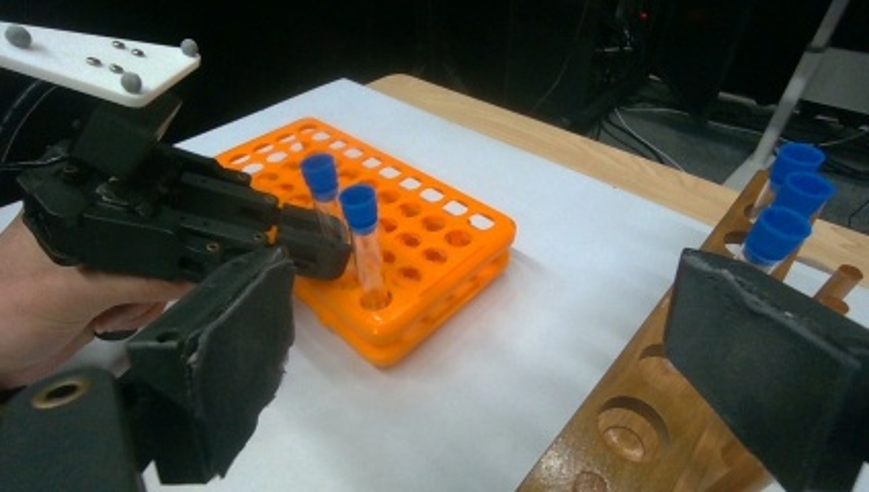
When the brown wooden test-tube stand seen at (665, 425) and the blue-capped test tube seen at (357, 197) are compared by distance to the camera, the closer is the brown wooden test-tube stand.
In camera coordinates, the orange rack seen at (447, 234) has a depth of 28 cm.
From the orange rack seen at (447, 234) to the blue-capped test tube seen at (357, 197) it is 10 cm.
